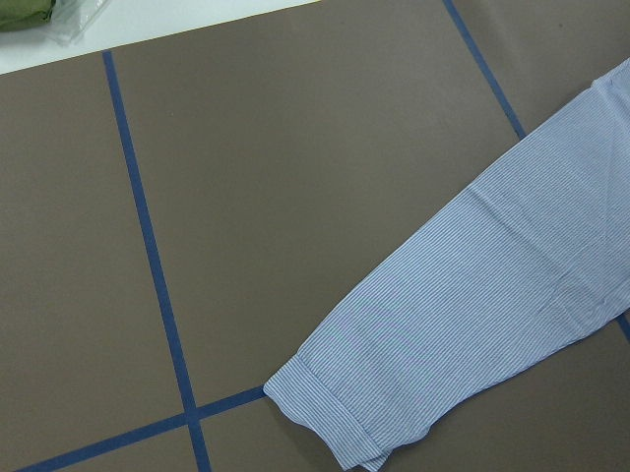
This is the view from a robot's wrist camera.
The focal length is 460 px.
**Question:** Depth reading at the spot at column 502, row 248?
**Answer:** Approximately 0.445 m

**Question:** Camera distance of the spot at column 233, row 178?
**Answer:** Approximately 0.458 m

**Question:** the spot at column 173, row 451 vs the spot at column 288, row 228, which is further away
**Answer:** The spot at column 288, row 228

**Question:** Report the depth value at the spot at column 259, row 386.
**Answer:** Approximately 0.393 m

**Question:** Depth reading at the spot at column 540, row 89?
**Answer:** Approximately 0.513 m

**Question:** Tell me the distance from the viewpoint to the spot at column 456, row 402.
**Answer:** Approximately 0.392 m

**Question:** how far away is the spot at column 502, row 248 from the spot at column 540, row 89
**Answer:** Approximately 0.202 m

**Question:** Compute the norm of the vector from the spot at column 456, row 402 to the spot at column 173, row 451.
**Answer:** Approximately 0.239 m

